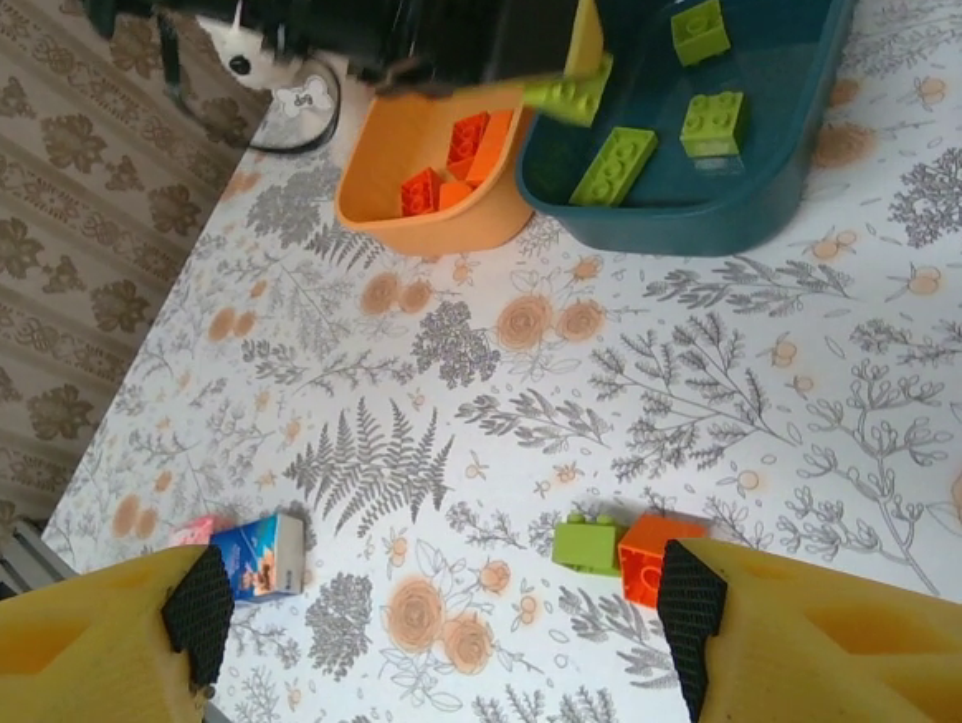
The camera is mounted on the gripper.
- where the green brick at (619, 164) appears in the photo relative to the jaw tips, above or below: above
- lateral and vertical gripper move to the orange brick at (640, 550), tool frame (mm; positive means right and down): (+92, +144)
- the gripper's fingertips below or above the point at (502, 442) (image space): below
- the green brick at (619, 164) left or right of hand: right
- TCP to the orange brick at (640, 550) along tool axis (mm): 151
